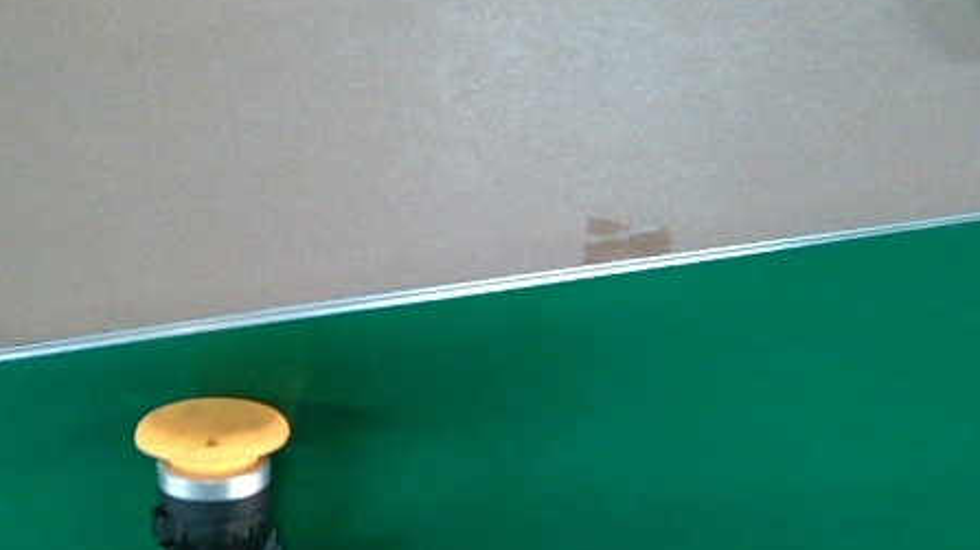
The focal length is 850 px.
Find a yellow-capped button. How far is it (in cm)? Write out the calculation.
Location: (215, 437)
Edge pixels: (134, 438), (288, 438)
Span in the image = 288 − 134 = 154 px
Real span ≈ 3.9 cm
Depth = focal length × real span / span in the image = 850 × 3.9 / 154 = 21.5 cm
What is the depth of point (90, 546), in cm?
24.6
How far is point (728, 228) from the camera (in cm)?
29.2
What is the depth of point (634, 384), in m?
0.231
